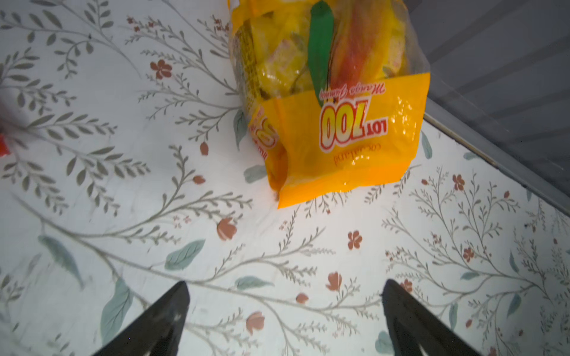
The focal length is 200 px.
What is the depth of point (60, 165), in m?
0.136
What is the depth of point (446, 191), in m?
0.222
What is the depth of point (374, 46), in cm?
14.1
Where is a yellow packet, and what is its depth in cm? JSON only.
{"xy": [331, 67], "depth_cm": 13.5}
